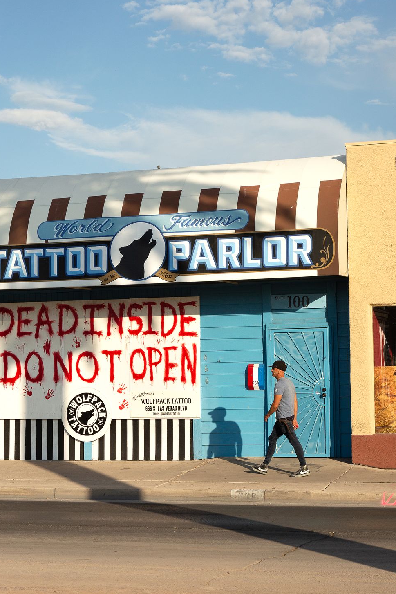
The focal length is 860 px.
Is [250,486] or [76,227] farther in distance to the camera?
[76,227]

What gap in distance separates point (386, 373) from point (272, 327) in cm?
231

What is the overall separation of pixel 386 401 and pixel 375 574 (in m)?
7.61

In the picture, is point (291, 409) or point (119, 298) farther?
point (119, 298)

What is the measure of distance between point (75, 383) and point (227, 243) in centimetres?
434

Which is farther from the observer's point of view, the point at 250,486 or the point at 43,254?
the point at 43,254

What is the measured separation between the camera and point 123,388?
16841 millimetres

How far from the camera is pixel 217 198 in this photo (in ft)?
52.0

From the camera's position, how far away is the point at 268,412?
1478cm

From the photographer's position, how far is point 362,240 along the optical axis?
15.1 metres

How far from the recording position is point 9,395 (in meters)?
17.4

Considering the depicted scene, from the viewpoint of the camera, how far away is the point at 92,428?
17.0 metres

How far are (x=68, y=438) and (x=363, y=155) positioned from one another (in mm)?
7885

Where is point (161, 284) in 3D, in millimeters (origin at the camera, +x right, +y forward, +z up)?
(-686, 16032, 236)

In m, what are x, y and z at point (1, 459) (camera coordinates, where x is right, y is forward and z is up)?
(-4.02, 17.44, -3.32)

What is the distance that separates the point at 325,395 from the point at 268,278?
2425 millimetres

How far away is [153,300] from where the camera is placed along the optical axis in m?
16.8

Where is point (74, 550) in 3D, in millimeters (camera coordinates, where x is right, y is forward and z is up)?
(-1296, 8982, -2674)

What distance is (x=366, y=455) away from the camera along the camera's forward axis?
14838mm

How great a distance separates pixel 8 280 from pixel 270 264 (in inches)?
202

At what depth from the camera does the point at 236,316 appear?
53.9 ft
